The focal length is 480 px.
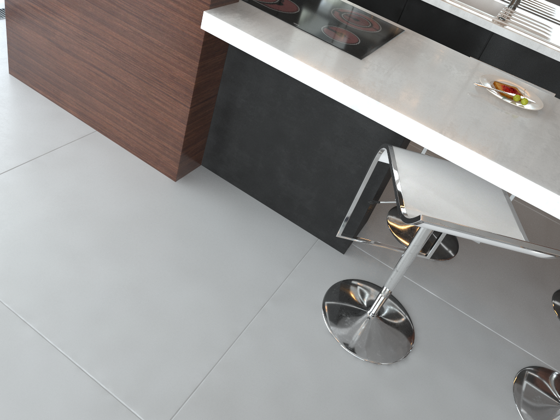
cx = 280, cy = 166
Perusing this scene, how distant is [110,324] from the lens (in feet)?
4.79

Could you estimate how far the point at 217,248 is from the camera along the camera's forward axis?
1814mm

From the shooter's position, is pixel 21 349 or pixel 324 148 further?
pixel 324 148

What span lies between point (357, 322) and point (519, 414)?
0.60 metres

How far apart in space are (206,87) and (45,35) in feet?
2.60

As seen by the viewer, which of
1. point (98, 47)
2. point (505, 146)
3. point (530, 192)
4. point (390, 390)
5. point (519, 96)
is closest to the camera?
point (530, 192)

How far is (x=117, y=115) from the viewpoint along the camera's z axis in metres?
2.04

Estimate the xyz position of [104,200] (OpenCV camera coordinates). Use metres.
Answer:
(-0.67, 0.13, 1.84)

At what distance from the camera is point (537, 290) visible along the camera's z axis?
2137 mm

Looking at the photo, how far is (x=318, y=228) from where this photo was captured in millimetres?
1985

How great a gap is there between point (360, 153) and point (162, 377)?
38.2 inches

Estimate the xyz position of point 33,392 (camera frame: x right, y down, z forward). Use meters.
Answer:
(-0.64, 0.58, 1.25)

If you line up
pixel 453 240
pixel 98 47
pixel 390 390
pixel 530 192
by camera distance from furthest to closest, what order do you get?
pixel 453 240 → pixel 98 47 → pixel 390 390 → pixel 530 192

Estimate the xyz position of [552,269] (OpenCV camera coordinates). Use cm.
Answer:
(129, 49, 229)

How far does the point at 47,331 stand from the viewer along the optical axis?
139 cm

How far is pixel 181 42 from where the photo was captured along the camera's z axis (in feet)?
5.61

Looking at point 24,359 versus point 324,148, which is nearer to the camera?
point 24,359

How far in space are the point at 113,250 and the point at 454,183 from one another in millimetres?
1141

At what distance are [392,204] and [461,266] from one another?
419mm

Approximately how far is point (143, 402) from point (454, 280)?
1337 millimetres

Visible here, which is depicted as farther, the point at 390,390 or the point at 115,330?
the point at 390,390

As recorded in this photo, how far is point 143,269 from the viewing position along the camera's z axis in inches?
64.7

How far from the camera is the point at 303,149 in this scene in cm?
186
